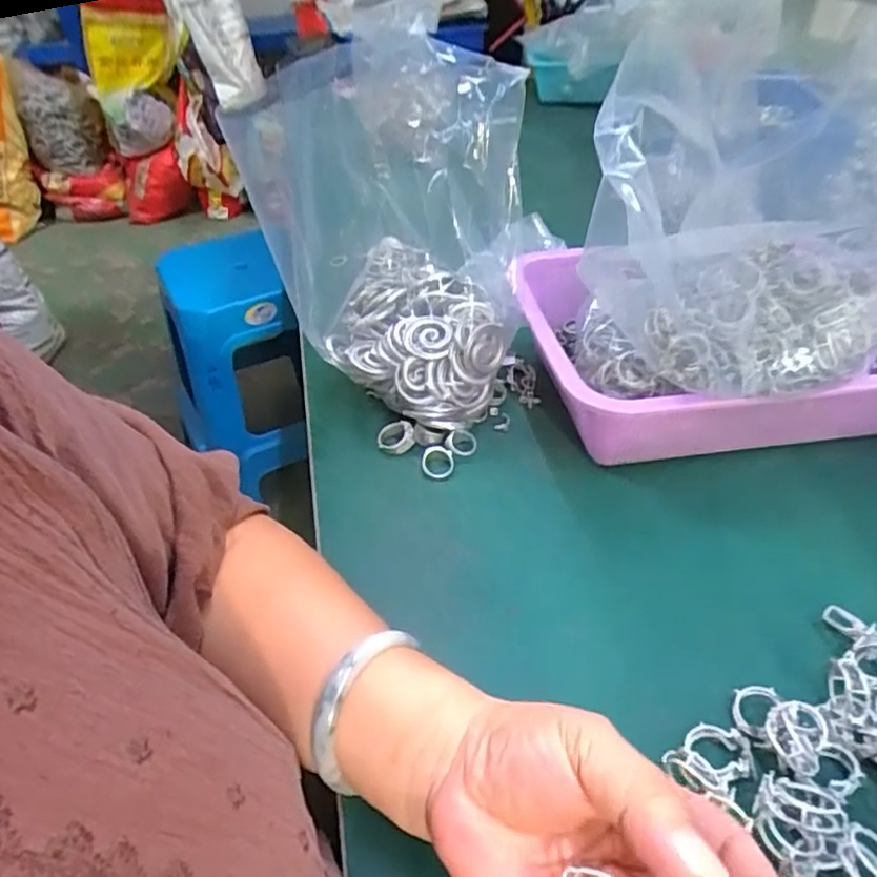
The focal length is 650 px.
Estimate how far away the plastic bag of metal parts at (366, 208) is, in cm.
48.7
